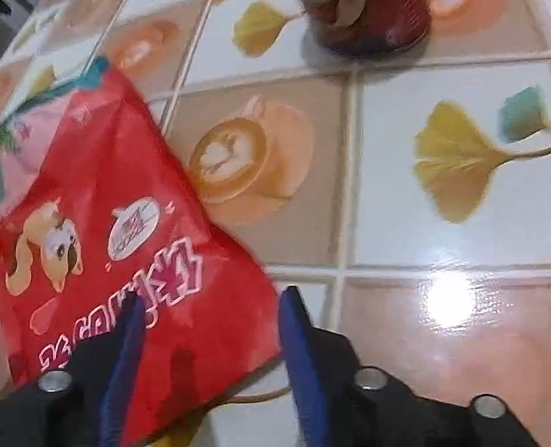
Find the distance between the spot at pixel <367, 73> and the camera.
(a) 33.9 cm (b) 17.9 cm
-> b
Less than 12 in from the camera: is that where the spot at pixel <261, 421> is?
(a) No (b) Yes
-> b
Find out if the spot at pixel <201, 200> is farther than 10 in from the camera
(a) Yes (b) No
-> b
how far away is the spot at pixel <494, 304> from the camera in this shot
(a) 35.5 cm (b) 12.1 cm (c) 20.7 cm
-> b
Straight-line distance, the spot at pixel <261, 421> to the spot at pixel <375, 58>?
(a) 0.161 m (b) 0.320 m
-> a
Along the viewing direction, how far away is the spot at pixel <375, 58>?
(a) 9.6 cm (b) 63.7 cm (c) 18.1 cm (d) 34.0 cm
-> c
